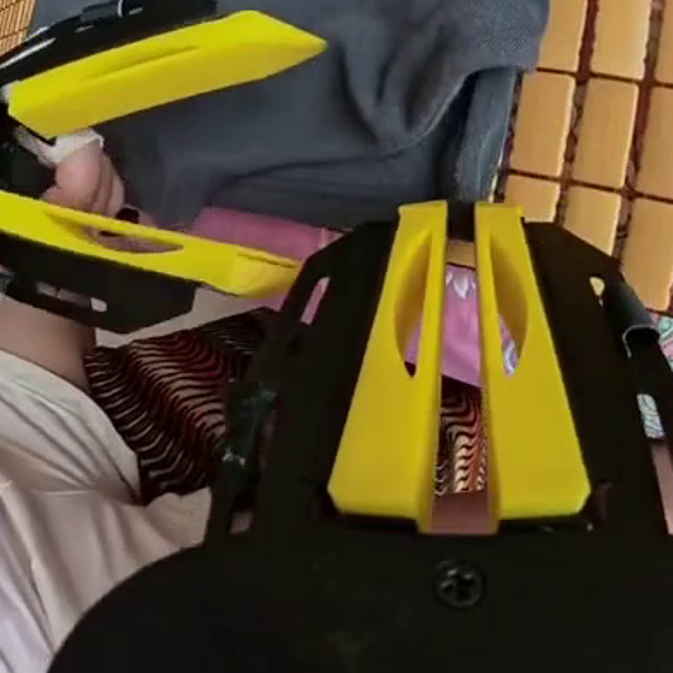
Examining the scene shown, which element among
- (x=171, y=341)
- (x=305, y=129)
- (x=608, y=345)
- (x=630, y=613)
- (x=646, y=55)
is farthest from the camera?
(x=171, y=341)

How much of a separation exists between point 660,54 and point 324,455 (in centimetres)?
15.4

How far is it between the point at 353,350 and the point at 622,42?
13.6cm

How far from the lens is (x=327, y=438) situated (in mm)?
74

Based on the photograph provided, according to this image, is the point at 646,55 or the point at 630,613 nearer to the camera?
the point at 630,613

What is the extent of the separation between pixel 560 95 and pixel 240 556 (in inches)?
6.25

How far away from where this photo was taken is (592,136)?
134 millimetres

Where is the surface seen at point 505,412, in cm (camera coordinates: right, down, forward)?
(2.5, 1.2, 7.1)

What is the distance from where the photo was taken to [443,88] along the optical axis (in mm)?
137

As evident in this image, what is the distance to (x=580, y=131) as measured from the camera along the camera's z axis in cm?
13.6

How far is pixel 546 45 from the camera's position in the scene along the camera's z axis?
134 millimetres

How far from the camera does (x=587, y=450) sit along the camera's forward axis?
64mm

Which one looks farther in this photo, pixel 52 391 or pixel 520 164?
pixel 52 391

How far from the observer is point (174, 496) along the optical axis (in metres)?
0.352

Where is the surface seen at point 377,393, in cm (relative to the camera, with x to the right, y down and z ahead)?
(0.6, 0.9, 7.8)

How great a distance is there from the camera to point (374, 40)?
156mm

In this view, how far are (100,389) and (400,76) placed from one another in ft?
1.227

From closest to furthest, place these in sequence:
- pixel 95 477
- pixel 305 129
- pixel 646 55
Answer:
pixel 646 55
pixel 305 129
pixel 95 477

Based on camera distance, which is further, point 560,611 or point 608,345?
point 608,345

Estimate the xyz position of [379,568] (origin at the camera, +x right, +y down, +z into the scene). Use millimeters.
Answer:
(4, 27, 55)

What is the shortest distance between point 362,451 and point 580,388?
3.5 centimetres

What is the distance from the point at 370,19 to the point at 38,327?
0.400 metres

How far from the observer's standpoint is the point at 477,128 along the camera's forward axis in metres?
0.142
